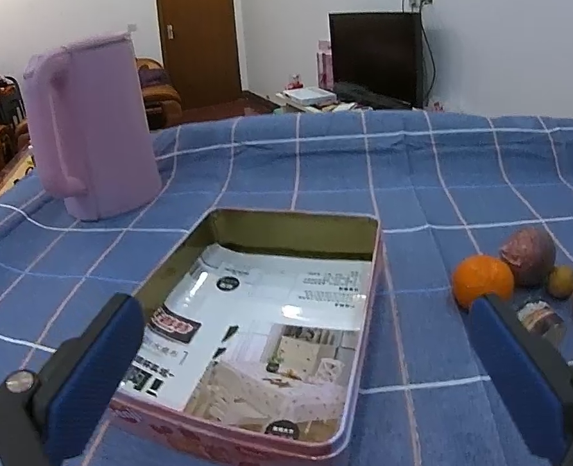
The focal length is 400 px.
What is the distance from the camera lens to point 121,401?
7.00 inches

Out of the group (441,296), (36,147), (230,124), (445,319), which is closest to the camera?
(445,319)

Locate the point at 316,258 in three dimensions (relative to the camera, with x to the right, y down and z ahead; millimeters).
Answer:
(25, 23, 340)

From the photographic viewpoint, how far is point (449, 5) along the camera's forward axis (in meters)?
1.381

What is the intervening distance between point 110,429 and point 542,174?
53.3 centimetres

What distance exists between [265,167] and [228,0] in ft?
13.934

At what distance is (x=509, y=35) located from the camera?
1167 mm

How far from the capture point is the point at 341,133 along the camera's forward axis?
1.633ft

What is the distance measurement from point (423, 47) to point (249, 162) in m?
1.508

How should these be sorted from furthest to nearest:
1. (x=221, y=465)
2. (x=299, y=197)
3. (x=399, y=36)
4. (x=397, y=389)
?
(x=399, y=36) → (x=299, y=197) → (x=397, y=389) → (x=221, y=465)

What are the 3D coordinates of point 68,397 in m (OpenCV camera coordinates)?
(-0.046, 0.036, 0.068)

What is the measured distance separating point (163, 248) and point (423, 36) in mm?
1713

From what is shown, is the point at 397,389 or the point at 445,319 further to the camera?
the point at 445,319

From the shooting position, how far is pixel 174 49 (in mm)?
3879

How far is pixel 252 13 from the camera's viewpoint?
363.4cm

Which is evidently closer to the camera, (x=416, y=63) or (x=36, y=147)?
(x=36, y=147)

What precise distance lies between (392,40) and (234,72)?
3052 mm

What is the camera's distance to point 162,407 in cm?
16.8

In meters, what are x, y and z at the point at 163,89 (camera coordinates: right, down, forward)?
(-1.094, -1.226, 3.147)

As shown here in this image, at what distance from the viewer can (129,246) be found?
1.233ft

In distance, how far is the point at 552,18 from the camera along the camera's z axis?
95.7 cm

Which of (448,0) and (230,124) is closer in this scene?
(230,124)

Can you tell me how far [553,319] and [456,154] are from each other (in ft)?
1.012
